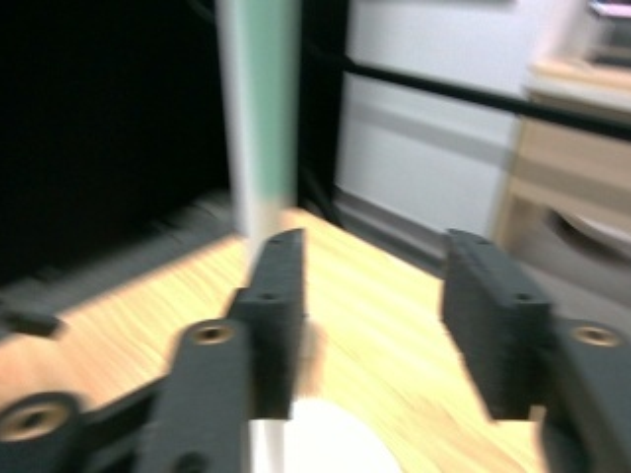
handle visible? Yes or no? yes
What's the depth of the surface at (342, 172) in this frame (m)? 1.92 m
